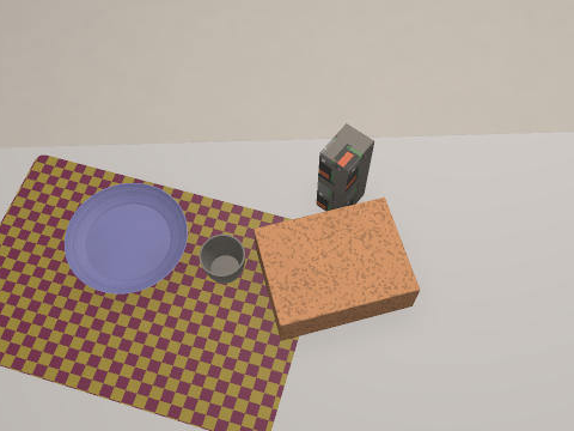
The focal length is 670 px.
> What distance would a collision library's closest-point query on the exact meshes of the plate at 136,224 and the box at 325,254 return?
around 9 centimeters
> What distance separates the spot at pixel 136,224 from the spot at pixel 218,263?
around 13 centimeters
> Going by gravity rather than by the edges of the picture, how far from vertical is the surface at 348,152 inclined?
around 90 deg
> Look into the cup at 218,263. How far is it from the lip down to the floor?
around 4 centimeters
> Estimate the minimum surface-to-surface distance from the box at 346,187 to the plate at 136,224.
around 17 centimeters
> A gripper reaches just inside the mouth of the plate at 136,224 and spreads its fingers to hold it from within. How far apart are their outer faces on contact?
around 16 centimeters
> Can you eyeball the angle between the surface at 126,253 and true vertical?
around 90 deg
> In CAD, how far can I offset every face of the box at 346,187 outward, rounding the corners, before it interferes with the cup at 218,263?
around 12 centimeters
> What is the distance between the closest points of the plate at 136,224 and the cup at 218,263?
around 3 centimeters
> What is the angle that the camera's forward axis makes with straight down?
around 27 deg
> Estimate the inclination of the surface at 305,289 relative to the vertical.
around 90 deg
